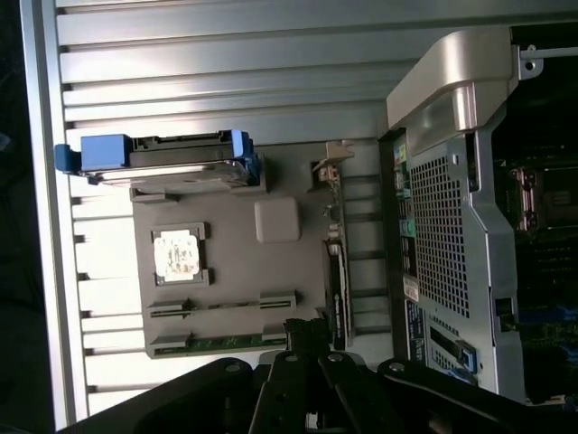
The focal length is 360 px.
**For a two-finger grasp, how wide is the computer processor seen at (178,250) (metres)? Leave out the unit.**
0.048

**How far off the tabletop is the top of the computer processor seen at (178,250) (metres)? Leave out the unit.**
0.023

